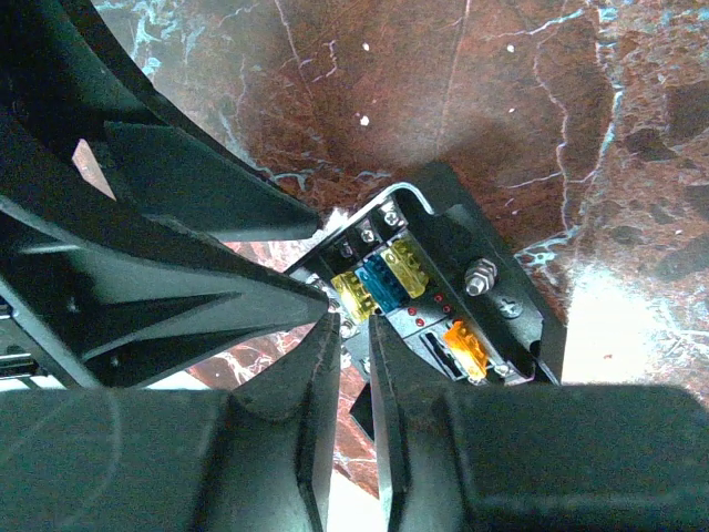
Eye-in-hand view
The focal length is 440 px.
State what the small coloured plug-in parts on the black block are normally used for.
They are fuses, which protect electrical circuits by breaking the connection when too much current flows.
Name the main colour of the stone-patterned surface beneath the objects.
Reddish brown
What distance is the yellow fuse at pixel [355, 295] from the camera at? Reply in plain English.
Along the camera's viewing axis, the yellow fuse at pixel [355, 295] is 0.156 metres out.
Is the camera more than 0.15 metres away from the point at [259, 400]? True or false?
False.
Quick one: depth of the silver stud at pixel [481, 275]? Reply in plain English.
The depth of the silver stud at pixel [481, 275] is 0.143 metres.
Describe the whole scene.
A black fuse block holding several colourful fuses and metal screws sits on a polished, marble-patterned surface with pale veins. Large black gripper parts reach in from the left and the bottom of the view, close to the block. A bright light reflects off the surface on the right.
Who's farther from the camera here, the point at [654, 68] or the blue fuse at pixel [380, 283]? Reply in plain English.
Comparing how far the point at [654, 68] and the blue fuse at pixel [380, 283] are from the camera, the farther is the blue fuse at pixel [380, 283].
